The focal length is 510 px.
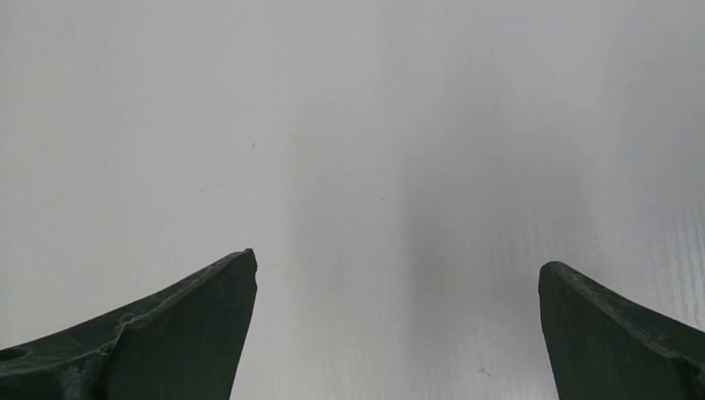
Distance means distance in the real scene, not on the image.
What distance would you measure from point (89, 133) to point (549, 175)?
1.040 feet

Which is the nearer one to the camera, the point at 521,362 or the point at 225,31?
the point at 521,362

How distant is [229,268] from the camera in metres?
0.134

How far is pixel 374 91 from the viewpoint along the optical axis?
11.10 inches

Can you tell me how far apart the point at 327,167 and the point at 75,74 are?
23.1 centimetres

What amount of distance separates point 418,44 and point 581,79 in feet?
0.287

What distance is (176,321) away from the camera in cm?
10.3

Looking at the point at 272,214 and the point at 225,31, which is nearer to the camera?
the point at 272,214

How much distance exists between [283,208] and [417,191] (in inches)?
3.21

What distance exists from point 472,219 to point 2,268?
0.356 meters

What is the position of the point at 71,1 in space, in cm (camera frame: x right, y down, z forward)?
(-21.4, -15.1, 41.4)

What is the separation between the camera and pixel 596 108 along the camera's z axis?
22.7cm

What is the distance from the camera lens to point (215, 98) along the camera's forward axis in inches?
13.09

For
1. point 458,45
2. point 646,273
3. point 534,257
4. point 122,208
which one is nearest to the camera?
point 646,273

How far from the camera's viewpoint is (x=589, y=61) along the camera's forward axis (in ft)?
0.761

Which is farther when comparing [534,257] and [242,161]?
[242,161]

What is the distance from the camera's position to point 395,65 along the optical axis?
278mm

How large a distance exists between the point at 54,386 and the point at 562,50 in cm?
24.0

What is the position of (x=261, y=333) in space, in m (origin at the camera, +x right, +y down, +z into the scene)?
(-0.051, 0.075, 0.291)

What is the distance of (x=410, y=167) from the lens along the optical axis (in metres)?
0.265

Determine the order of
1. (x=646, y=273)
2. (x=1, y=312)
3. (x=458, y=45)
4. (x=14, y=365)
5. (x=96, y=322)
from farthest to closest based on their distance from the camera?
(x=1, y=312) > (x=458, y=45) > (x=646, y=273) > (x=96, y=322) > (x=14, y=365)

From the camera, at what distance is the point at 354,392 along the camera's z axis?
10.27 inches

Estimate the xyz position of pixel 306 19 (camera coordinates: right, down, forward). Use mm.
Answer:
(-27, -107, 310)
